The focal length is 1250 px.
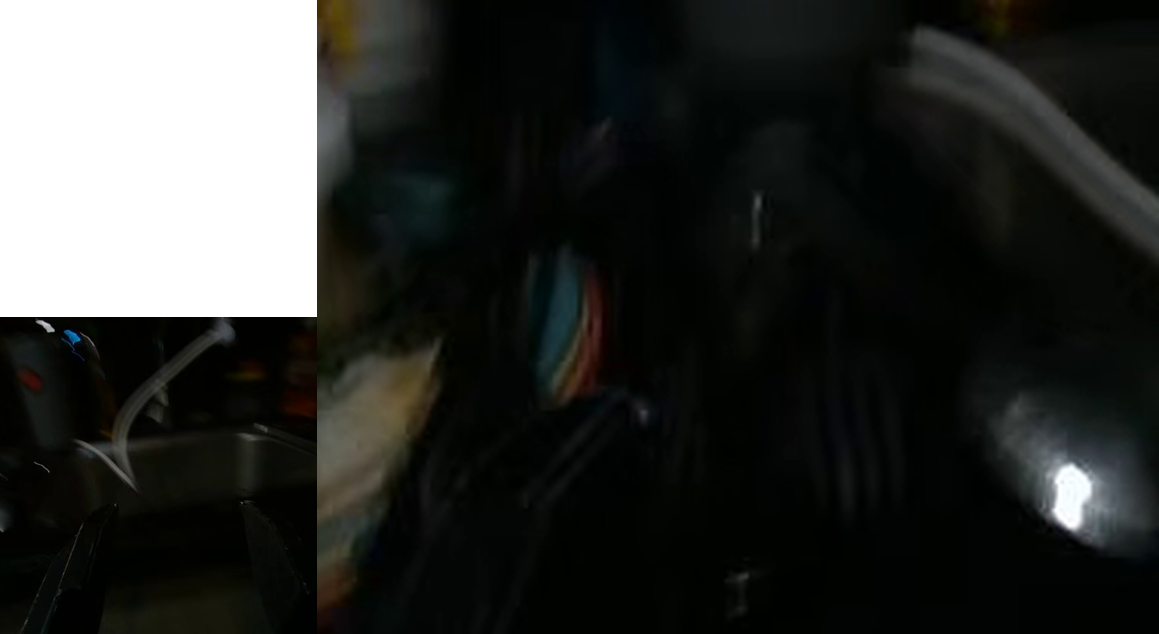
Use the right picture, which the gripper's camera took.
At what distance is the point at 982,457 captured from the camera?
0.28 meters

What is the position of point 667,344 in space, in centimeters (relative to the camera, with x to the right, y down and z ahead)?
(-1.7, 0.7, 32.7)

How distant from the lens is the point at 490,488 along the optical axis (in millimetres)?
88

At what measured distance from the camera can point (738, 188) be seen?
403mm

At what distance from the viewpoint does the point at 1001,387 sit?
287 millimetres

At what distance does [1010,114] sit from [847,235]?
0.815 ft

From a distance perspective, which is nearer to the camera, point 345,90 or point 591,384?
point 591,384

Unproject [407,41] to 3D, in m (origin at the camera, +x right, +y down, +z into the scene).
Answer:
(-0.139, -0.118, 0.556)

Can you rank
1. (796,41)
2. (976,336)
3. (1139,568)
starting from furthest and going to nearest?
1. (796,41)
2. (976,336)
3. (1139,568)

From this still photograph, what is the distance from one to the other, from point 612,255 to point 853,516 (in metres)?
0.13

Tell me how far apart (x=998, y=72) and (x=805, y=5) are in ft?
0.34

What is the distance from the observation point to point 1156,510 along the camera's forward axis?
0.26 m

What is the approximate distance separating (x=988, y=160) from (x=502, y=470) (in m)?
0.52

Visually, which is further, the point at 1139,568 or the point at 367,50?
the point at 367,50

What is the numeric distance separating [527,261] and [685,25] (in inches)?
10.08

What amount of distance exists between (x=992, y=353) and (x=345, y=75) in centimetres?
36.2

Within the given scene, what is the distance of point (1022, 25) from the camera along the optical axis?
619mm

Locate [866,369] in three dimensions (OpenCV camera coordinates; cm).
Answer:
(3.0, 1.2, 29.4)

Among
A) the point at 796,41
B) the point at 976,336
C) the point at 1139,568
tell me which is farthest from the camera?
the point at 796,41

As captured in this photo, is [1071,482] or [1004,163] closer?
[1071,482]

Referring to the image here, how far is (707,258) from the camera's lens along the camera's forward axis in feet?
1.20

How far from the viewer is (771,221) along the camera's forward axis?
38.1 cm

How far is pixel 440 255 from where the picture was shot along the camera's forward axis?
1.157 ft
